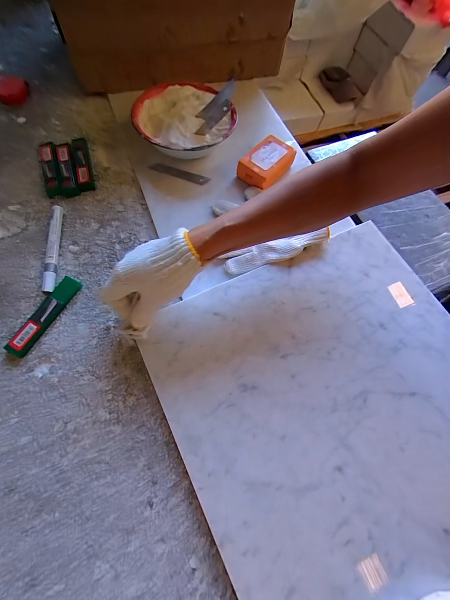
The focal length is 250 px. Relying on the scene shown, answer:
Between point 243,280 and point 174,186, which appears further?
point 174,186

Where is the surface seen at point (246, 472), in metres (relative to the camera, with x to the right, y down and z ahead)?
(0.023, 0.184, 0.266)

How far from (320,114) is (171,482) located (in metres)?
1.65

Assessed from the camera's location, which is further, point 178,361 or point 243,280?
point 243,280

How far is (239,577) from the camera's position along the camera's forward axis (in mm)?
233

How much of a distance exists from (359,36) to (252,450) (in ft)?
5.87

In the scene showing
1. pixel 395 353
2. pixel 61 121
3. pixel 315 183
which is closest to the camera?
pixel 315 183

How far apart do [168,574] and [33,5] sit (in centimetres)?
111.2

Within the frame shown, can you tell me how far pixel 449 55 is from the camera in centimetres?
163.7

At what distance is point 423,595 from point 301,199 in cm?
39.8

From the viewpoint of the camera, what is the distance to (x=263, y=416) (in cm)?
28.6

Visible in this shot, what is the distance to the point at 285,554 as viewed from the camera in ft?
0.78

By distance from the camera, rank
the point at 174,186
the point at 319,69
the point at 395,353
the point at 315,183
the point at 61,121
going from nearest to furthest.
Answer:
the point at 315,183
the point at 395,353
the point at 174,186
the point at 61,121
the point at 319,69

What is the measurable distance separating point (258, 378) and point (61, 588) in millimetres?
272

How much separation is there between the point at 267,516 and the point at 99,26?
67.7 cm

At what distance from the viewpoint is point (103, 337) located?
1.077 feet

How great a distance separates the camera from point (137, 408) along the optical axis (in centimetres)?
29.9

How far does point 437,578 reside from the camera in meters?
0.24

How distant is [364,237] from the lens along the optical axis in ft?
1.29

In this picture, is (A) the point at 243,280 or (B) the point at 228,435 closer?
(B) the point at 228,435

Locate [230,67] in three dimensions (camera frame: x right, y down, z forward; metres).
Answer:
(0.010, -0.463, 0.497)

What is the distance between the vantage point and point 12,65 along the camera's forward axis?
0.51m

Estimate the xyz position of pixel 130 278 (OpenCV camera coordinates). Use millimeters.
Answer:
(-100, -23, 265)
